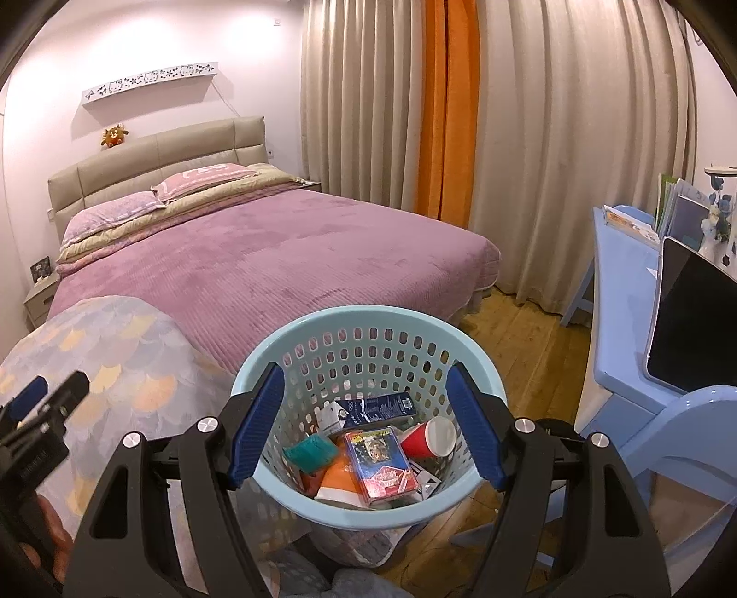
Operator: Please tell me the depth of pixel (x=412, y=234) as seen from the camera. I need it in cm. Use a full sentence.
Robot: Pixel (x=412, y=234) lies at roughly 108.2 centimetres from the camera.
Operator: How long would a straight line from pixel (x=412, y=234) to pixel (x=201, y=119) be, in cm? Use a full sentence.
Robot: Measured in 3D, the distance from pixel (x=412, y=234) to pixel (x=201, y=119) is 213.9 centimetres.
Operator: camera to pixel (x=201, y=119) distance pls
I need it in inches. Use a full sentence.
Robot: Seen from the camera, pixel (x=201, y=119) lies at a depth of 68.2 inches.
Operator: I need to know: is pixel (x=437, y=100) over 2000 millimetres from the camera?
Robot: no
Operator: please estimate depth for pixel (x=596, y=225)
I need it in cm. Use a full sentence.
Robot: Pixel (x=596, y=225) appears at a camera distance of 75.3 centimetres.
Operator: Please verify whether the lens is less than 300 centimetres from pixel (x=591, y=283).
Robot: yes
